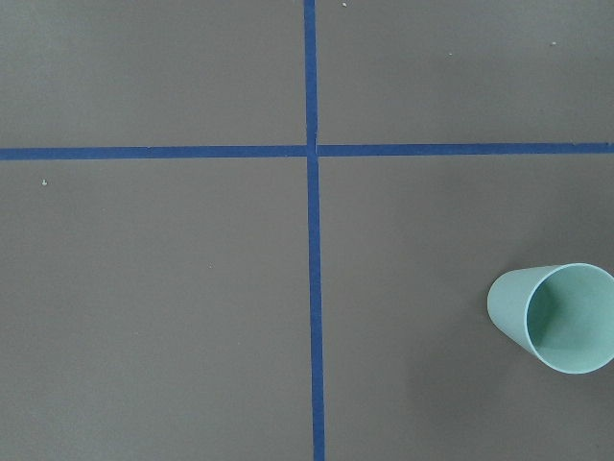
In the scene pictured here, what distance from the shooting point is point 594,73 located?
39.6 centimetres

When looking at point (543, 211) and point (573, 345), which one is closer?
point (573, 345)

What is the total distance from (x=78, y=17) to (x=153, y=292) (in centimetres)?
23.8

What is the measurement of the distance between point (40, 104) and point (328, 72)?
0.795 ft

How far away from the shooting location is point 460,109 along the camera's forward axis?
15.30 inches

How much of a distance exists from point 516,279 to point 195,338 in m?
0.266

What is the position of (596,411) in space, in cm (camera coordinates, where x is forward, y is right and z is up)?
(39.4, 25.8, -15.9)

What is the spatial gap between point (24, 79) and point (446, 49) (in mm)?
359

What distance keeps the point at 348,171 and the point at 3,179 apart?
28.8cm

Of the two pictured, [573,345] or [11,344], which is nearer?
[573,345]

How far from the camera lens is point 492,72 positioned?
0.390m

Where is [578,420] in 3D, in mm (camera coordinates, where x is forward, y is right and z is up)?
(393, 241, -167)

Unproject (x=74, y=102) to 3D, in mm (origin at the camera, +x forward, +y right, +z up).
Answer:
(371, -194, 109)

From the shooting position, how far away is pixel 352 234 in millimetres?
383

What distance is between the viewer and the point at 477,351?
0.388 meters

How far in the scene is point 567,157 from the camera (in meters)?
0.394

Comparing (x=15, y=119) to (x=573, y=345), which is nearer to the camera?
(x=573, y=345)

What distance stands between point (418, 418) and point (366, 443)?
5.0 cm

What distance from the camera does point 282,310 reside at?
380mm

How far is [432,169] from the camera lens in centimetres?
38.7

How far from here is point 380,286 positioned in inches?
15.12
